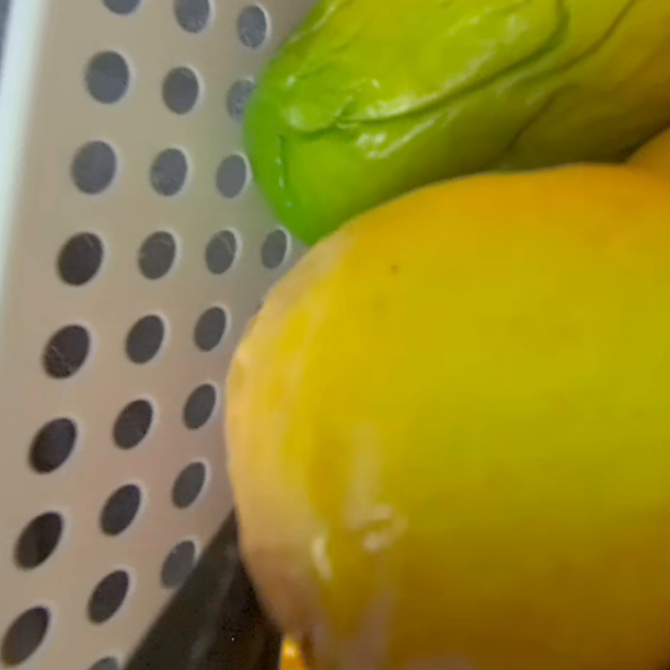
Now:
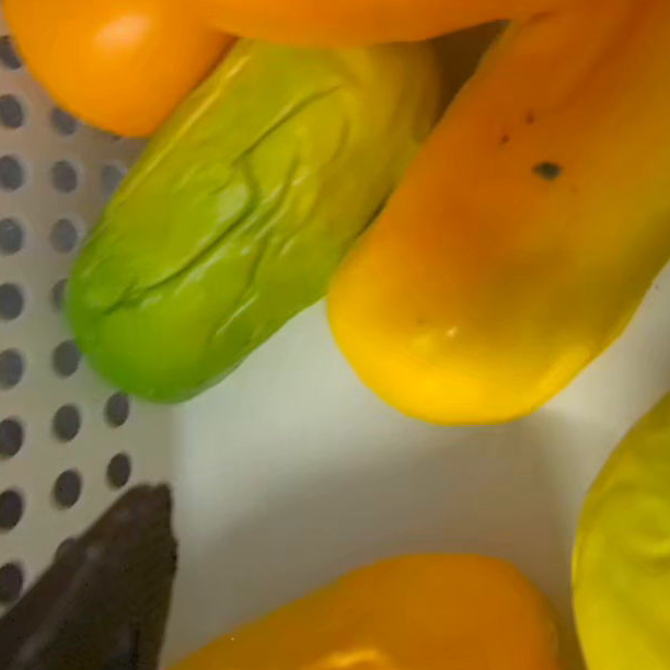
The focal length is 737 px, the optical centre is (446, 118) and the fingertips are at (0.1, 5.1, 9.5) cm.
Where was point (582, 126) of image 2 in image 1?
out of view
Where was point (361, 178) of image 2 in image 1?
out of view
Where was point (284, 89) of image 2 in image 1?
out of view
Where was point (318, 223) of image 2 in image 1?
[632, 93]
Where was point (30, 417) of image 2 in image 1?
[187, 230]
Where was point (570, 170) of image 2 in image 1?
out of view
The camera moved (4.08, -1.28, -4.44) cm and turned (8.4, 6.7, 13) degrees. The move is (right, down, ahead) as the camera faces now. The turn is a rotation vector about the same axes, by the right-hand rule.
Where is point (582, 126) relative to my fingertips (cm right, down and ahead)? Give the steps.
Same point in image 1: out of view, so can't triangulate
Depth ≈ 12.7 cm
Right of the camera = (x − centre x) × depth ÷ focal length = (582 − 446) × 12.7 ÷ 737 = 2.3 cm
Down from the camera = (y − centre y) × depth ÷ focal length = (126 − 118) × 12.7 ÷ 737 = 0.1 cm
Offset = (right, down, depth) − fingertips = (2.3, 0.1, 12.7) − (0.1, 5.1, 9.5) = (2.2, -5.0, 3.2) cm
Between the fingers? no
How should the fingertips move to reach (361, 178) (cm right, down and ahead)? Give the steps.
Same point in image 1: out of view, so can't triangulate
Depth ≈ 15.6 cm
Right of the camera = (x − centre x) × depth ÷ focal length = (361 − 446) × 15.6 ÷ 737 = -1.8 cm
Down from the camera = (y − centre y) × depth ÷ focal length = (178 − 118) × 15.6 ÷ 737 = 1.3 cm
Offset = (right, down, depth) − fingertips = (-1.8, 1.3, 15.6) − (0.1, 5.1, 9.5) = (-1.9, -3.8, 6.1) cm
Between the fingers? no
